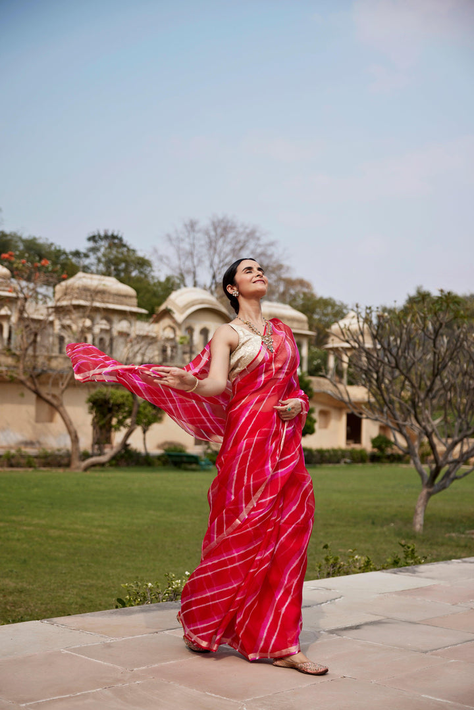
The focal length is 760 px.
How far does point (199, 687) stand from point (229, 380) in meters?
1.40

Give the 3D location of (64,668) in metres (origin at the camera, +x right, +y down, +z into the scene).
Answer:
(-0.71, 1.30, 3.13)

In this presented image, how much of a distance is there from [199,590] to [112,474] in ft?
51.0

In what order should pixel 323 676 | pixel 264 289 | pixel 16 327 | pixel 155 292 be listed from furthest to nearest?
pixel 155 292 > pixel 16 327 > pixel 264 289 > pixel 323 676

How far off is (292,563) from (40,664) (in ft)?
3.78

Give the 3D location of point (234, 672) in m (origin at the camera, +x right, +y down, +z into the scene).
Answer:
(-0.01, 1.33, 3.17)

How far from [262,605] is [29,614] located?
2.77 m

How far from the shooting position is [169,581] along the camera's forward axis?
16.6 feet

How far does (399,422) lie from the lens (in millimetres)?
9969

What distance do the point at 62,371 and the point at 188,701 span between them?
19321mm

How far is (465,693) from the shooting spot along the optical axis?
116 inches

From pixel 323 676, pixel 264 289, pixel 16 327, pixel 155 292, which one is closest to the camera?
pixel 323 676

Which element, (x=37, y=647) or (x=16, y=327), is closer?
(x=37, y=647)

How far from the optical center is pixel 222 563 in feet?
11.1

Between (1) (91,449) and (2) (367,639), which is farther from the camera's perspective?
(1) (91,449)

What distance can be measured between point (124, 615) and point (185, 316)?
2240 centimetres

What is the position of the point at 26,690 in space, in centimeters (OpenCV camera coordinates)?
(-79, 126, 284)

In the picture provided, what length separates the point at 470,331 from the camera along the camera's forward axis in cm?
1030

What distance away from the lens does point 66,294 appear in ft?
64.5

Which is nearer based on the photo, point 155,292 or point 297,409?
point 297,409

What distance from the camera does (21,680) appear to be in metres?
2.97

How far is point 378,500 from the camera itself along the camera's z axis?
1521 cm

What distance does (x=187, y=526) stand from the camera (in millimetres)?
10477
